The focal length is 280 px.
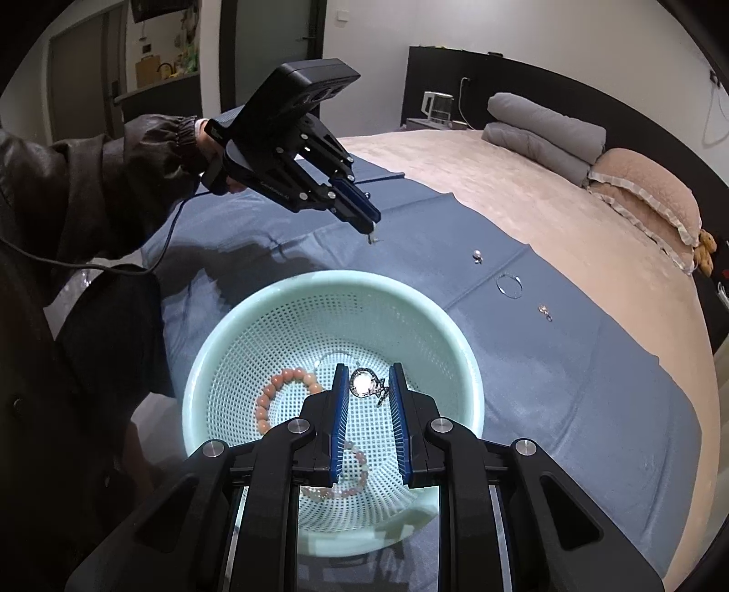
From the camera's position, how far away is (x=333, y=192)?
0.739ft

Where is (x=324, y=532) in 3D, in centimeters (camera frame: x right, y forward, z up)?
(-2.1, 11.4, -12.5)

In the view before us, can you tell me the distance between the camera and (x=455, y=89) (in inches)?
59.82

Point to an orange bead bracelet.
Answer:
(273,396)

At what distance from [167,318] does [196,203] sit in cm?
30.2

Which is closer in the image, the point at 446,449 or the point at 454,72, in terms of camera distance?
the point at 446,449

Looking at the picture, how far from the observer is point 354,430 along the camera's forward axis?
0.216 meters

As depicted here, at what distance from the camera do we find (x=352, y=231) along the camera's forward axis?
1.359 feet

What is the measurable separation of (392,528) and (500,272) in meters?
0.365

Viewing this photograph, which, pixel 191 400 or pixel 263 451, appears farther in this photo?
pixel 191 400

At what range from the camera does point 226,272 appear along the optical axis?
0.344m

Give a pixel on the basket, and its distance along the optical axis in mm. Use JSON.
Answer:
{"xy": [318, 291], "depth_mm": 234}

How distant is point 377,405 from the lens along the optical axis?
0.230 m

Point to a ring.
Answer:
(364, 381)

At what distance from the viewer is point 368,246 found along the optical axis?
0.394 metres

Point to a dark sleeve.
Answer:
(114,181)

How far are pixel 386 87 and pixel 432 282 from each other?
2.216 m

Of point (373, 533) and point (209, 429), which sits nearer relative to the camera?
point (373, 533)

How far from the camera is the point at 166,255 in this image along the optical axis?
372 mm

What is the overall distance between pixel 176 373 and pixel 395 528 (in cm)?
25.8

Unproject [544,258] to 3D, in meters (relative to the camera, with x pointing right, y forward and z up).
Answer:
(0.324, 0.421, 0.078)
